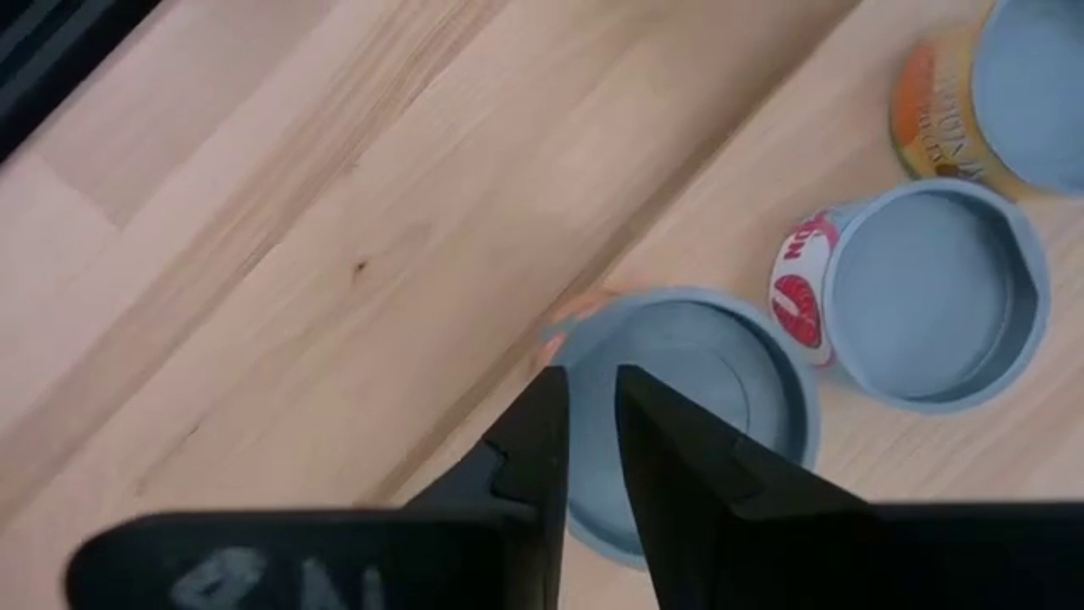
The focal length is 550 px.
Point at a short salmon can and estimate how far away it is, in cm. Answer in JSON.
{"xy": [908, 293], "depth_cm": 15.5}
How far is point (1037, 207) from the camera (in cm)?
18.2
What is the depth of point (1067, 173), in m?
0.153
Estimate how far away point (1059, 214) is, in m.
0.183
